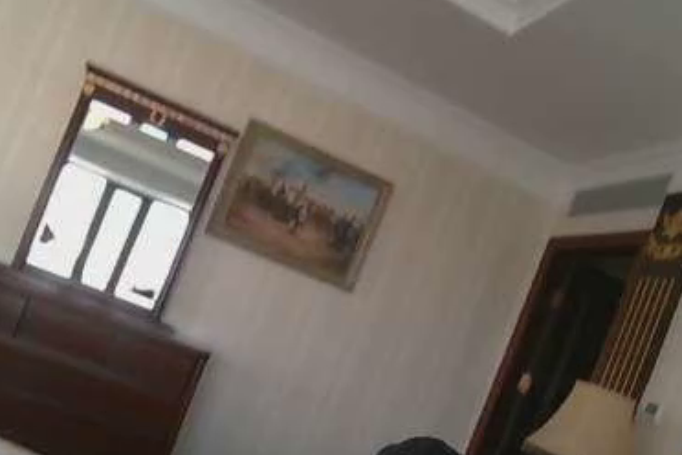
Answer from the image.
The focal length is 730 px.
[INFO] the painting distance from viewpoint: 360cm.
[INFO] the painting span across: 78cm.
